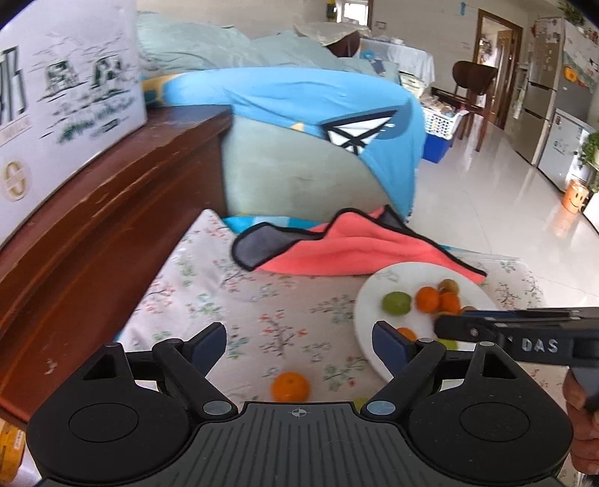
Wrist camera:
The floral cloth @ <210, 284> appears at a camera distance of 0.334 m.
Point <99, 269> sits 0.210 m from the camera.
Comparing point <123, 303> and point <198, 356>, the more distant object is point <123, 303>.
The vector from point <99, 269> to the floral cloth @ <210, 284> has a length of 0.147 m.
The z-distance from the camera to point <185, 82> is 0.363 m.
